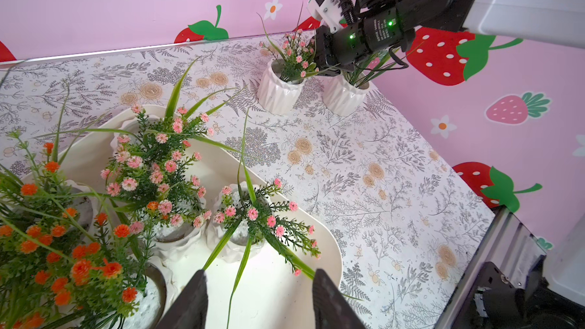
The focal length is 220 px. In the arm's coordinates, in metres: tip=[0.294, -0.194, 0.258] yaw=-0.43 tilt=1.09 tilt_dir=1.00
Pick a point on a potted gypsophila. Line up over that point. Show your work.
Potted gypsophila: at (277, 94)
Spot straight below the gripper: (215, 301)
Error right in the picture ≈ 0.079 m
Error up in the picture ≈ 0.334 m
Picture right, in the arm's axes = (cos(yaw), sin(yaw)) = (cos(-0.43), sin(-0.43)) = (0.909, -0.417)
Picture up, in the arm's axes = (-sin(yaw), cos(yaw)) = (0.417, 0.909)
Move = error right * picture right + error up * picture up = 0.079 * (0.909, -0.417) + 0.334 * (0.417, 0.909) = (0.211, 0.271) m
Goal = tip + move = (0.294, -0.194) + (0.211, 0.271) = (0.505, 0.077) m
Length of the move = sqrt(0.211^2 + 0.271^2) = 0.343 m
Lined up before the move (within 0.02 m)? 0.343 >= 0.02, so no
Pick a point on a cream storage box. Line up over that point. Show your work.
Cream storage box: at (332, 254)
Spot straight below the gripper: (215, 301)
Error right in the picture ≈ 0.145 m
Error up in the picture ≈ 0.049 m
Picture right, in the arm's axes = (cos(yaw), sin(yaw)) = (cos(-0.43), sin(-0.43)) = (0.909, -0.417)
Picture up, in the arm's axes = (-sin(yaw), cos(yaw)) = (0.417, 0.909)
Move = error right * picture right + error up * picture up = 0.145 * (0.909, -0.417) + 0.049 * (0.417, 0.909) = (0.152, -0.016) m
Goal = tip + move = (0.294, -0.194) + (0.152, -0.016) = (0.446, -0.210) m
Length of the move = sqrt(0.152^2 + (-0.016)^2) = 0.153 m
Lined up before the move (within 0.02 m)? 0.153 >= 0.02, so no
